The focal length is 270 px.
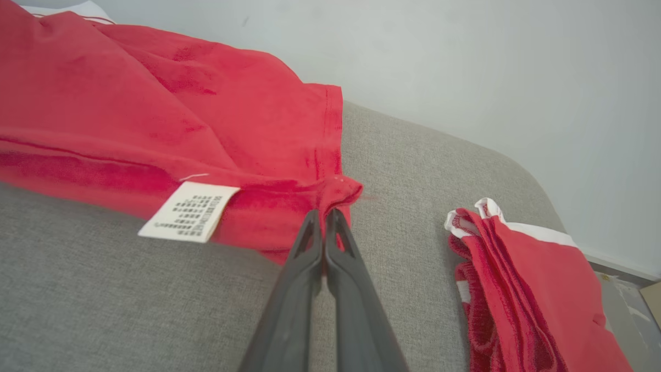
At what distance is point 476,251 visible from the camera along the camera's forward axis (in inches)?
7.10

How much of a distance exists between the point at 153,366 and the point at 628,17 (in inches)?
25.51

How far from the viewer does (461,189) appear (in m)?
0.287

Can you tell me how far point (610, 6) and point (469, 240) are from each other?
0.440m

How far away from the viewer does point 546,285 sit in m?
0.178

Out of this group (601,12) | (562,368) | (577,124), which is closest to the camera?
(562,368)

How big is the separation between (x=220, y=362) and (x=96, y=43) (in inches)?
9.79

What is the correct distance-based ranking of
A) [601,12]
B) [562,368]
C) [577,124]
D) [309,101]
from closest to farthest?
1. [562,368]
2. [309,101]
3. [601,12]
4. [577,124]

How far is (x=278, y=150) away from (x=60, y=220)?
0.137m

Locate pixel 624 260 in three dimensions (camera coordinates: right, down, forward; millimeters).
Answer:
(859, 215, 723)

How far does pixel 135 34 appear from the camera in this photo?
0.284 meters

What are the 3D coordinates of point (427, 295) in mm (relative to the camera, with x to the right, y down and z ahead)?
(70, 79, 186)

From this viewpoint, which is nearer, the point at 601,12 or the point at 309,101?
the point at 309,101

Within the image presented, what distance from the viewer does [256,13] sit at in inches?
17.27

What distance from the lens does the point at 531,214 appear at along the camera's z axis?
0.303 meters

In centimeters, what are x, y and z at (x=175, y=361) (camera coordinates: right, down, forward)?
(-7.8, 8.8, 12.7)

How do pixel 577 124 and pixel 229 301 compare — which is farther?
pixel 577 124

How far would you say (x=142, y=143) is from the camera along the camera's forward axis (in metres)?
0.172

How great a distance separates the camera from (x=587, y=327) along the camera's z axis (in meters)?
0.176

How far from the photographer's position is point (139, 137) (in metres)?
0.174

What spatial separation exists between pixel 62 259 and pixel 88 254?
0.012 metres

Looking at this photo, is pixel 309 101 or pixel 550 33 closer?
pixel 309 101

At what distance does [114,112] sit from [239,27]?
0.343 metres
